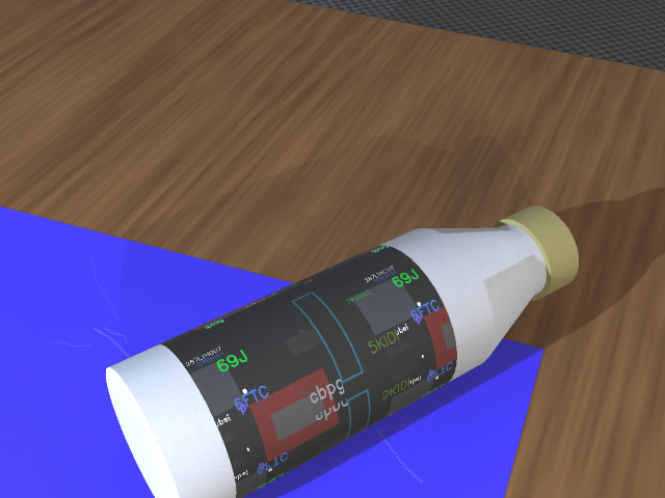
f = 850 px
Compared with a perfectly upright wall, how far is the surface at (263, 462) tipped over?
7 degrees
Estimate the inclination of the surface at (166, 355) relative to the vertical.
73 degrees
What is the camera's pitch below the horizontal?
40 degrees
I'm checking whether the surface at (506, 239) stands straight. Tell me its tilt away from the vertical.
68 degrees
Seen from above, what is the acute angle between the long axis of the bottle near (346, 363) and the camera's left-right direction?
34 degrees
